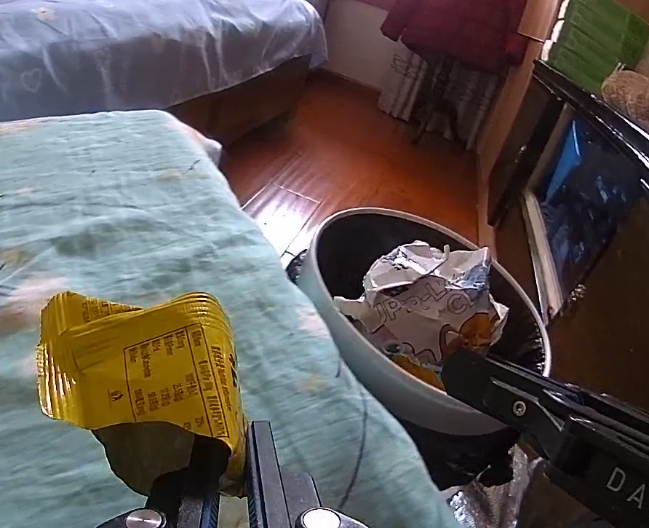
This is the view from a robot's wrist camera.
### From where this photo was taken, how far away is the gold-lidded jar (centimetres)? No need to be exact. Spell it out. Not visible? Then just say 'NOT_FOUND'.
NOT_FOUND

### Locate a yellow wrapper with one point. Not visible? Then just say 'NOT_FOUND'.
140,368

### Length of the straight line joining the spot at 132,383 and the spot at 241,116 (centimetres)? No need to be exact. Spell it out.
One hundred thirty-two centimetres.

